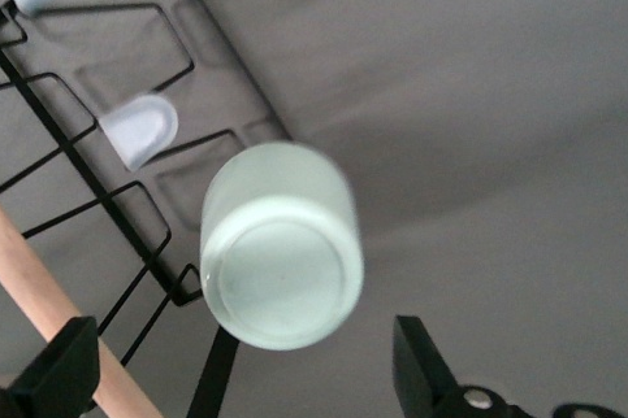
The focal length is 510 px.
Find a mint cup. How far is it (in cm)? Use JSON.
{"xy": [281, 271], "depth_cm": 19.1}
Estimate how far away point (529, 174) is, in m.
0.315
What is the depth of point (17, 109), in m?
0.334
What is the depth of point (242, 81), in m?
0.316
